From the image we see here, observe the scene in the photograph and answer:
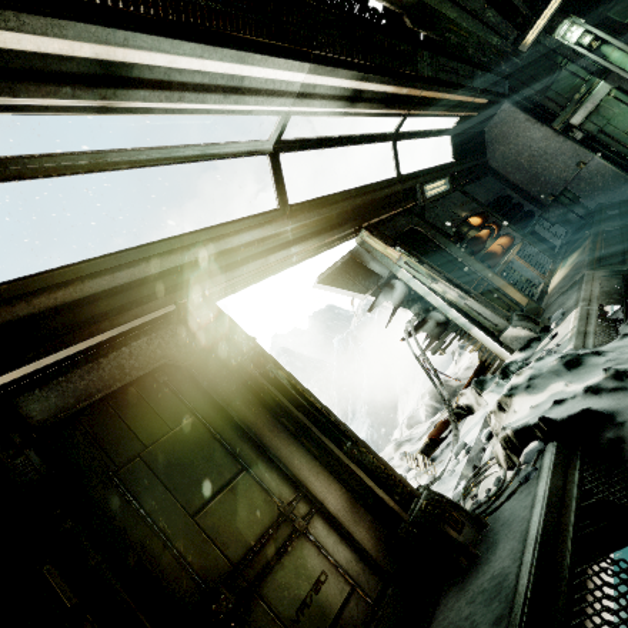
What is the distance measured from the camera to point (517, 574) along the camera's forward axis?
2489 mm

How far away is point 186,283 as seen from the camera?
12.6 ft

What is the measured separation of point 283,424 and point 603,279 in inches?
216

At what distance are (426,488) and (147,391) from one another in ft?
6.92

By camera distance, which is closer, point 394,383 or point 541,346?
point 541,346

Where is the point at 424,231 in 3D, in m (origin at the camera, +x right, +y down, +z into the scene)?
(1.78, -1.35, 7.72)

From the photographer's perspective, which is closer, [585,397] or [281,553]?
[281,553]

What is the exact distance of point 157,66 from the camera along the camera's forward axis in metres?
2.98

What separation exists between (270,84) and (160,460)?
3.35 meters

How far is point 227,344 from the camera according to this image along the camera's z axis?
351 centimetres

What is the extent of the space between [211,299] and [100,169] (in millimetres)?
1458

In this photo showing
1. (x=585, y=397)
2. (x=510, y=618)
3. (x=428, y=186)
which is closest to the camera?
(x=510, y=618)

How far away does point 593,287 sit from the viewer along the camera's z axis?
6.41 meters

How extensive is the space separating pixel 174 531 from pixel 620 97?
14.1m

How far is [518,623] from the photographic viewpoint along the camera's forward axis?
219 cm

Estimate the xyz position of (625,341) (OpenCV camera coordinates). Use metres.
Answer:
(2.62, 0.23, 4.20)

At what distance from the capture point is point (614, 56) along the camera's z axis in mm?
11379

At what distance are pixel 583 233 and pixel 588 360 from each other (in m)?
8.01

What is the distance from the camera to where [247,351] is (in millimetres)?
3523

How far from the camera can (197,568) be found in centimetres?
250

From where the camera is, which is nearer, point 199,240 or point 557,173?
point 199,240

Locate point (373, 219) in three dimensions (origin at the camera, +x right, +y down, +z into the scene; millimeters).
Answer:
(872, -1451, 7071)

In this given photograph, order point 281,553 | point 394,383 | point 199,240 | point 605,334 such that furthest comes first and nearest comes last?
point 394,383 > point 605,334 > point 199,240 > point 281,553
